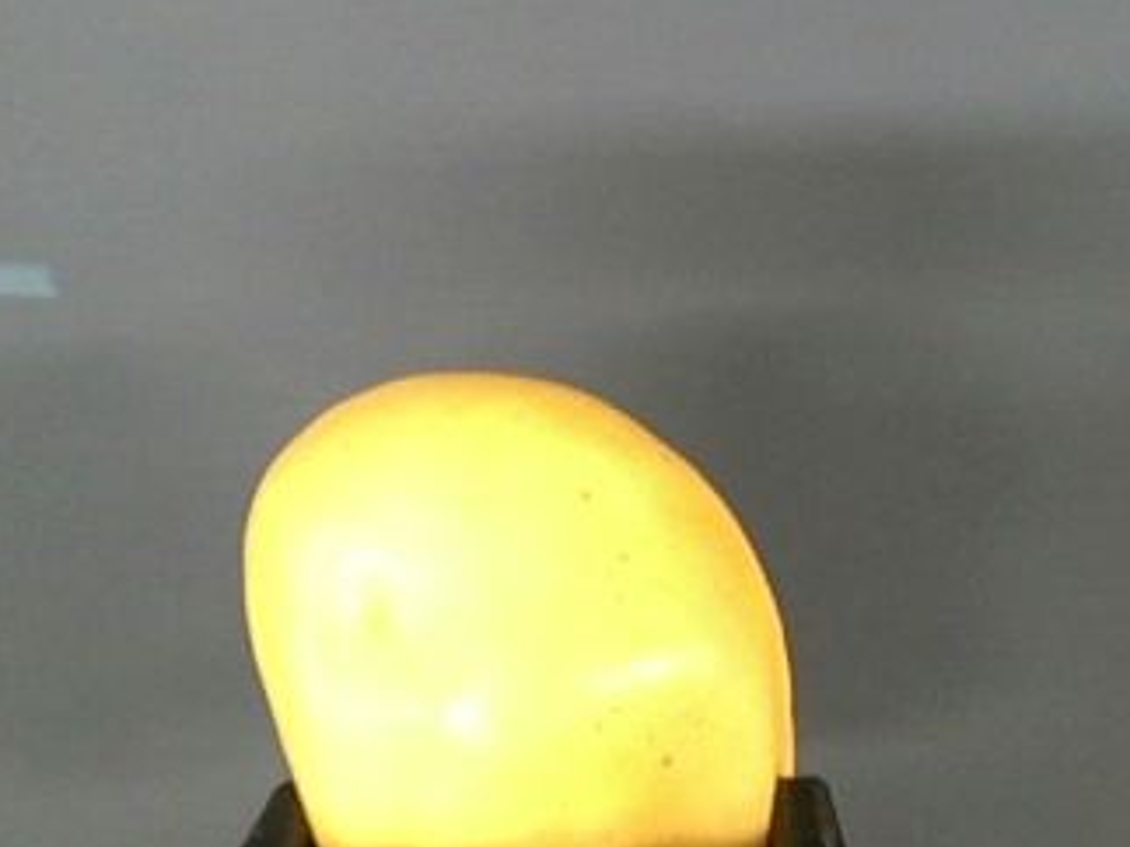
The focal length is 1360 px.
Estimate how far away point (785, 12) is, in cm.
23.7
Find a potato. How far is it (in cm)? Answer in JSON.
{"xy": [519, 747], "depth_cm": 12.5}
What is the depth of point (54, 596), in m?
0.256
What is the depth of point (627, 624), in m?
0.129
